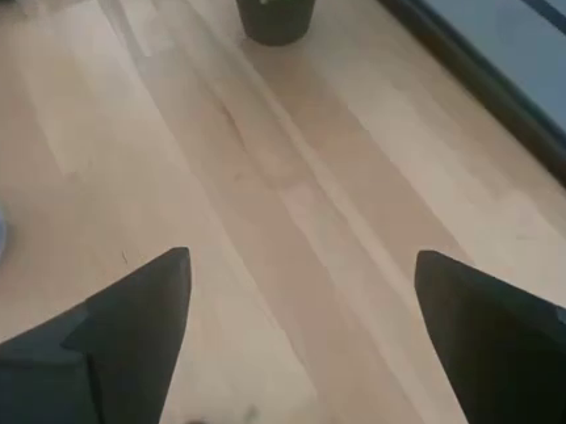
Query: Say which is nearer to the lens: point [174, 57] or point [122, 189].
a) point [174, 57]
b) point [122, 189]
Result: b) point [122, 189]
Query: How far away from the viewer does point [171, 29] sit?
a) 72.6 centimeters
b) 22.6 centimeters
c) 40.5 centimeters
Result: c) 40.5 centimeters
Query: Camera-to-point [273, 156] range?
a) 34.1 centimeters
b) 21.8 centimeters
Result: a) 34.1 centimeters
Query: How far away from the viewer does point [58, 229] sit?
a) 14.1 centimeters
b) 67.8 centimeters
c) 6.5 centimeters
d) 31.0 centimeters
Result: d) 31.0 centimeters
